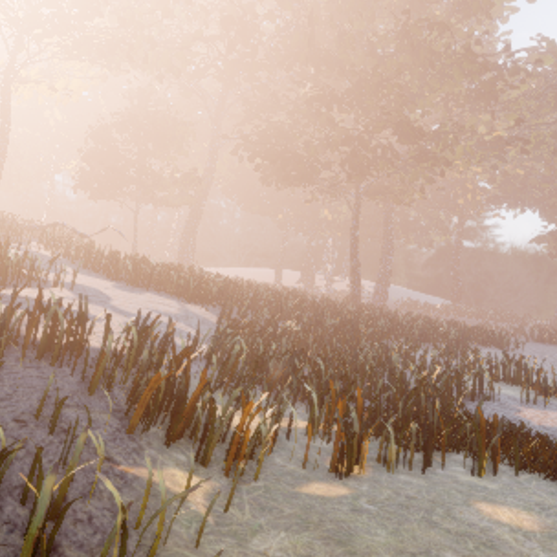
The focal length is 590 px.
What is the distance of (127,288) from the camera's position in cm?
2295

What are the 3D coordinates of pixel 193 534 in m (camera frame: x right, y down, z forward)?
(-0.90, 2.59, 5.93)

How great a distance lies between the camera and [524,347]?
139 ft

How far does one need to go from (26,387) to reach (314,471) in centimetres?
443

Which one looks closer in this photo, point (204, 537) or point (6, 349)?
point (204, 537)

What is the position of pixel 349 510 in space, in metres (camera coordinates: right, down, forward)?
(0.85, 2.97, 7.70)

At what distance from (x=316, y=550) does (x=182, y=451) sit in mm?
2535

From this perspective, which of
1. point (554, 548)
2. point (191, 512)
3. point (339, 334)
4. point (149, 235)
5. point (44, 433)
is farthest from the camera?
point (149, 235)

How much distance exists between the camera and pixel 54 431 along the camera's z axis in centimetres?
690

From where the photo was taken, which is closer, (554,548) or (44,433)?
(44,433)

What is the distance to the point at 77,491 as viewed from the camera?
5.88m

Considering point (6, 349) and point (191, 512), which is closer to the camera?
point (191, 512)

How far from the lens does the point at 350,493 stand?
834 centimetres

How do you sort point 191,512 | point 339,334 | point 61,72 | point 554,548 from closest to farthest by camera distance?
point 191,512
point 554,548
point 339,334
point 61,72

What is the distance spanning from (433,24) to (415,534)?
3837cm

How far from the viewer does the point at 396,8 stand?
47507mm

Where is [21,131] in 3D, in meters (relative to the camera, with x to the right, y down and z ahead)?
(-27.43, -15.60, 59.10)

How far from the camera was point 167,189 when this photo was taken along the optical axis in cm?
4573

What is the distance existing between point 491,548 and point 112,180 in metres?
38.7

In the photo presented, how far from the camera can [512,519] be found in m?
8.21

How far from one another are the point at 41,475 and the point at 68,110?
197 ft

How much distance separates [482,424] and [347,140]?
98.9 feet

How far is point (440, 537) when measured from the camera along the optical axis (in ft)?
23.9
